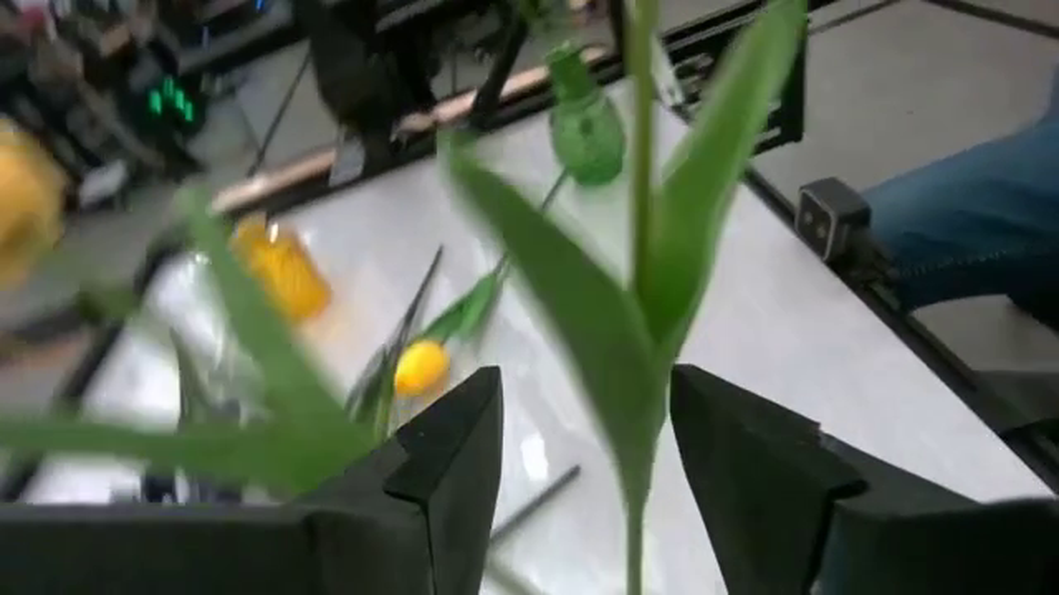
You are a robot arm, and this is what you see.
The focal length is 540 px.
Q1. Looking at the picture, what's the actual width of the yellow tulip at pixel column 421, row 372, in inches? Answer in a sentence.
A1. The physical width of the yellow tulip at pixel column 421, row 372 comes out to 1.5 inches.

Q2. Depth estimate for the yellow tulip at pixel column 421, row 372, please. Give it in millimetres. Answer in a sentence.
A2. The yellow tulip at pixel column 421, row 372 has a depth from the camera of 411 millimetres.

